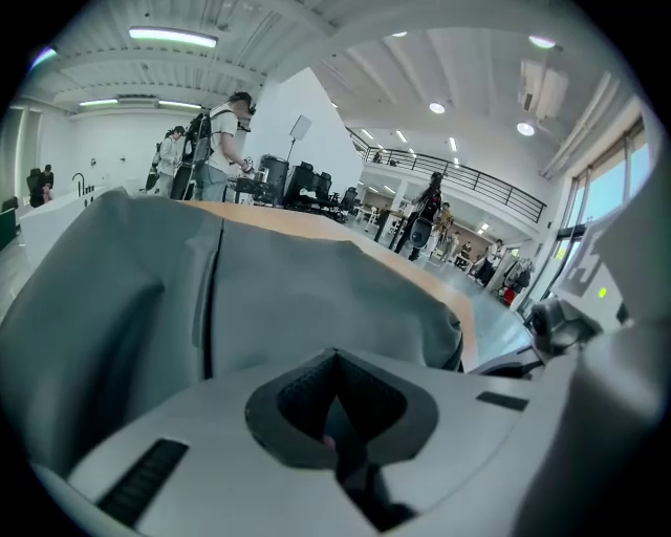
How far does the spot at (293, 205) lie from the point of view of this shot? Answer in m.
3.596 m
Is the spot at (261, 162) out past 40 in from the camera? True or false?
true
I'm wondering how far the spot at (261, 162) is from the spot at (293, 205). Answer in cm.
121.4 cm
